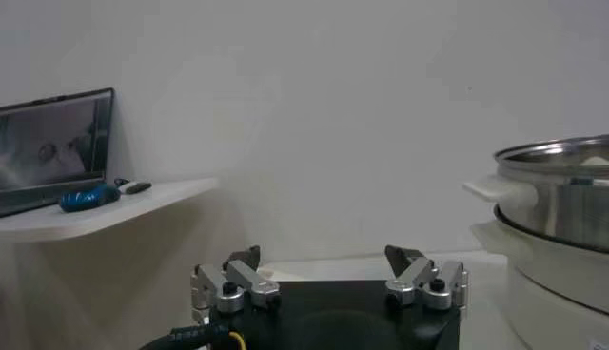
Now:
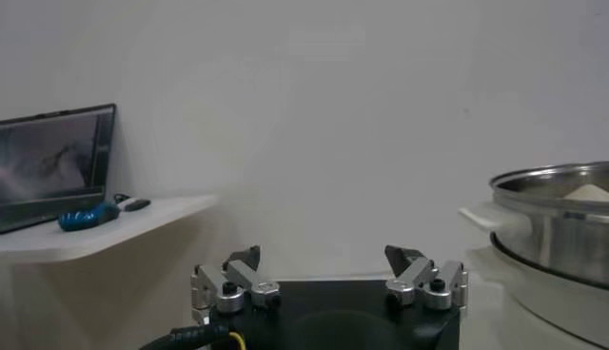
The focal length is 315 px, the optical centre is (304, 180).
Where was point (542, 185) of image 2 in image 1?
[548, 160]
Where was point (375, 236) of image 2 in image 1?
[377, 217]
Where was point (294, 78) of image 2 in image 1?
[294, 58]
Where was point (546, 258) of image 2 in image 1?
[552, 227]
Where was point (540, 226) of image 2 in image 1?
[546, 195]
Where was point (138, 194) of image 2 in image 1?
[138, 178]
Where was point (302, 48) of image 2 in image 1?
[301, 26]
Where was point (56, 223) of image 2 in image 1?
[57, 205]
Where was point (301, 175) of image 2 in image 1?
[302, 157]
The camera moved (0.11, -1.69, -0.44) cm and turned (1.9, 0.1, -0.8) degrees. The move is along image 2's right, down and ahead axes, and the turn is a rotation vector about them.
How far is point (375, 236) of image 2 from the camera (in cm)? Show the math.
Same point in image 1: (377, 217)
Lens distortion: small
Without the rotation = (377, 217) rotated by (-1.9, -0.1, 0.8) degrees = (376, 229)
Parallax in y = 229 - 236 = -7 px, too small to triangulate
Estimated depth ≈ 67.7 cm
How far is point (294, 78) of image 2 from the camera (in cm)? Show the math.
Same point in image 1: (294, 58)
Lens distortion: small
Without the rotation = (294, 58) rotated by (-1.9, -0.1, 0.8) degrees = (295, 70)
Parallax in y = 70 - 78 = -8 px, too small to triangulate
Estimated depth ≈ 66.4 cm
